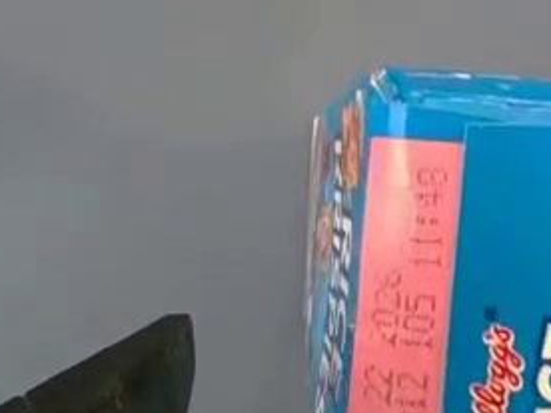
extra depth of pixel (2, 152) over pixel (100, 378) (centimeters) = 13.0
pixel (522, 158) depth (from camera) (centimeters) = 7.3
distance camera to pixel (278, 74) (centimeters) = 21.0
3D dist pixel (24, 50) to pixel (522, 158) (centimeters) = 17.6
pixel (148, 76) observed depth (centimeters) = 20.9
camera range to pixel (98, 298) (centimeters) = 21.6
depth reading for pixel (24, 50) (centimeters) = 20.7
